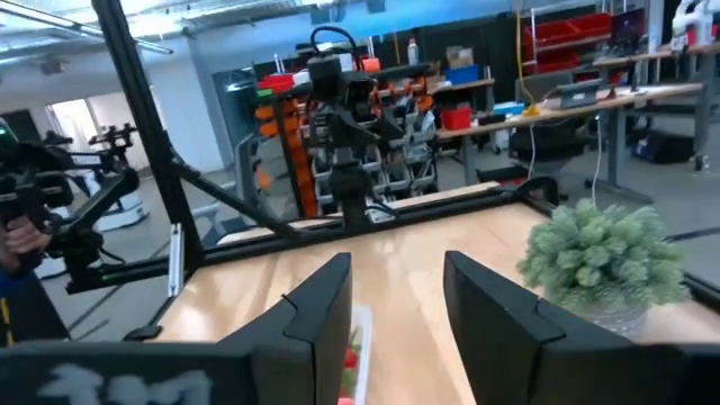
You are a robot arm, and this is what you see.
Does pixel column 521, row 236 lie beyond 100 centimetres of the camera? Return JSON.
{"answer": false}
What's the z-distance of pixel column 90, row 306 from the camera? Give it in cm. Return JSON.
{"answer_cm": 244}
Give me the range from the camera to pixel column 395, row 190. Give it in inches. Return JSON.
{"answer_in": 97}
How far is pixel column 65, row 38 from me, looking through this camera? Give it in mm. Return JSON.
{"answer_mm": 4212}
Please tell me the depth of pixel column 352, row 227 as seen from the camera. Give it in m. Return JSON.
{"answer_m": 0.80}
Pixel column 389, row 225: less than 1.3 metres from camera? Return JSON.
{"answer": true}
